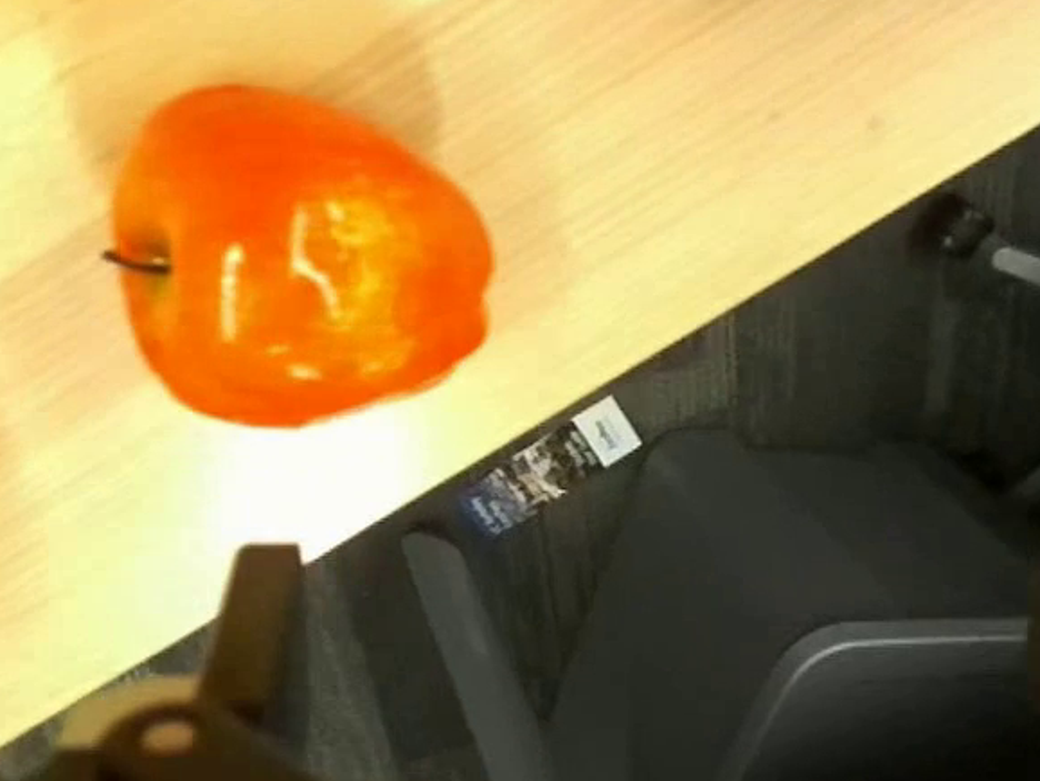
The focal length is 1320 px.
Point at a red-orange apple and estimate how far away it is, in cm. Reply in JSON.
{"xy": [301, 252], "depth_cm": 26.5}
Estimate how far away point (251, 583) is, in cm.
14.0
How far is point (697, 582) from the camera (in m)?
1.327
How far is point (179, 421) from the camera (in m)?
0.366
